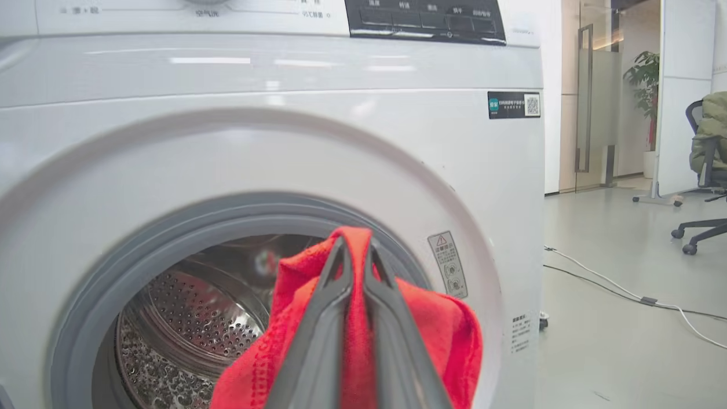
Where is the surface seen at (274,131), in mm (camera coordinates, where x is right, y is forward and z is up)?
(-54, 175, 44)

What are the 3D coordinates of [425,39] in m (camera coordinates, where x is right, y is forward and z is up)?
(0.047, 0.218, 0.124)

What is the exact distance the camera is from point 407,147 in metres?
0.210

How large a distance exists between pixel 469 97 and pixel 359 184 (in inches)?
4.74

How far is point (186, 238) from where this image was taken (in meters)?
0.185

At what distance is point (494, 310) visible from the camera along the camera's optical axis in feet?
0.864

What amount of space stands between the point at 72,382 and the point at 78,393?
1.3 centimetres

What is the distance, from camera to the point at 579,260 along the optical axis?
1478 millimetres

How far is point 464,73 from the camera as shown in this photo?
0.234 metres

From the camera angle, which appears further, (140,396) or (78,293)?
(140,396)

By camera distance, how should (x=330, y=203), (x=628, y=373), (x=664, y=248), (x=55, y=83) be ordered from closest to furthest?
(x=55, y=83) < (x=330, y=203) < (x=628, y=373) < (x=664, y=248)

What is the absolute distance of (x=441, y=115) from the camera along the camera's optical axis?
0.735 ft

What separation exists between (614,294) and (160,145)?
5.136ft

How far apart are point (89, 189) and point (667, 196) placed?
381.1cm

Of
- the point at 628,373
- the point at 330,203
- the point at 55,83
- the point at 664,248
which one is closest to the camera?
the point at 55,83

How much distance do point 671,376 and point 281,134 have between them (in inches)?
45.47

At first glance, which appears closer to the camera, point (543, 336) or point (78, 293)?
point (78, 293)

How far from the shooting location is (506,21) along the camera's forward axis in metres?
0.244

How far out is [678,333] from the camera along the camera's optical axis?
0.856m

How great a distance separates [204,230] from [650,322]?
139.3 centimetres

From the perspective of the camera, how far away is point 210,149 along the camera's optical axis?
0.167 metres

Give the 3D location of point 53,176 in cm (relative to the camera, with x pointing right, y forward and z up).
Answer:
(-16.6, 14.4, 1.5)

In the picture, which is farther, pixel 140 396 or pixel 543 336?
pixel 543 336
